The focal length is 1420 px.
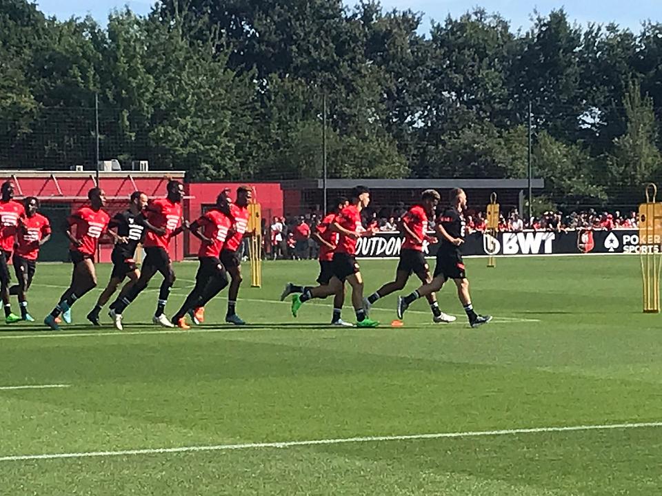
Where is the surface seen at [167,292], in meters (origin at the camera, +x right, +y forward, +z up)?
(-2.29, 19.81, -0.62)

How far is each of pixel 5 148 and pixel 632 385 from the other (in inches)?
2307

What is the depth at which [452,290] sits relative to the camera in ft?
98.1

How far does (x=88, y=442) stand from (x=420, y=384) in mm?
4149

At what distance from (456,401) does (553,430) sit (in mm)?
1700

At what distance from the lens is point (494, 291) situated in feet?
97.3

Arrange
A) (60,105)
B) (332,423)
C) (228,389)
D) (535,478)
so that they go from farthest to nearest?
(60,105) → (228,389) → (332,423) → (535,478)

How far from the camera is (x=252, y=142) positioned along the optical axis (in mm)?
77188

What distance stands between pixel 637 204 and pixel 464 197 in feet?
167

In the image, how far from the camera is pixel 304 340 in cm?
1772

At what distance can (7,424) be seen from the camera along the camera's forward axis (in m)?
10.5

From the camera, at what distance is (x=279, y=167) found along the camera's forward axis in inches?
2931

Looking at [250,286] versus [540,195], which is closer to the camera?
[250,286]

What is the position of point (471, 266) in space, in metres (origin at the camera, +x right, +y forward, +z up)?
(4.38, 44.25, -0.59)

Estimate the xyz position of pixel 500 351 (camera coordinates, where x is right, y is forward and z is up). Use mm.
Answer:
(1919, 16078, -1176)

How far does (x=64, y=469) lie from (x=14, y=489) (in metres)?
0.63

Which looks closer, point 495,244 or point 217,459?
point 217,459

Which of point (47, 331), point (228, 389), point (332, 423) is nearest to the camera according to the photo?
point (332, 423)

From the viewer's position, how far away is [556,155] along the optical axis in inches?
3017

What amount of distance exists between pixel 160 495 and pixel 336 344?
30.8 ft

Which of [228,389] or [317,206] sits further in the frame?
[317,206]

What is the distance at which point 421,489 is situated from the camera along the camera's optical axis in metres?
7.93

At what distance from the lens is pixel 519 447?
368 inches
